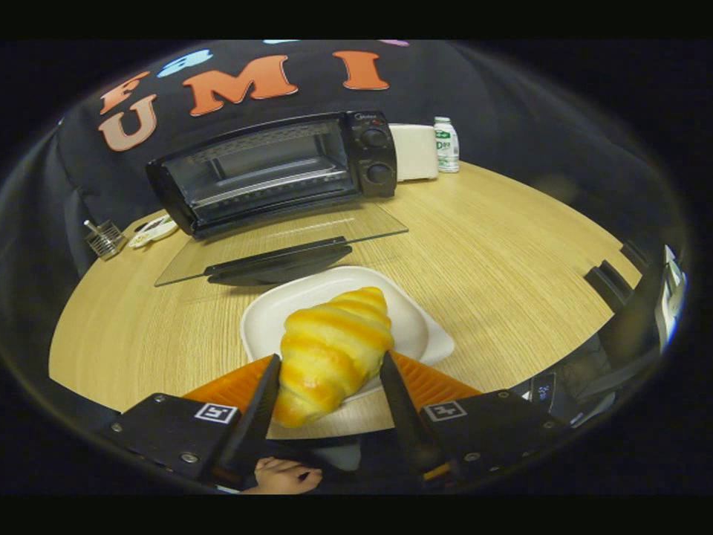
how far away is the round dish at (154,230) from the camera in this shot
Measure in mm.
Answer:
449 millimetres.
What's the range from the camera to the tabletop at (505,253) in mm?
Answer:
248 millimetres.
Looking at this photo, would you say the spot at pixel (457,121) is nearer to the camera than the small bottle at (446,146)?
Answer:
No.
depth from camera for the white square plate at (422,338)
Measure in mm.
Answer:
175 millimetres.
